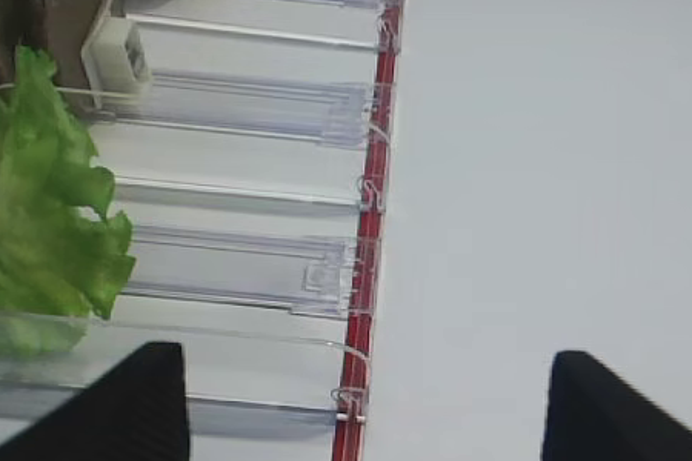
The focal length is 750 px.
Query: Along the tool's pointing axis, how far past the tip is the red strip at x=371, y=192 (centimeters)? Answer in a sentence.
Result: Moving straight along its axis, the tool tip reaches the level of the red strip at x=371, y=192 after 24.1 cm.
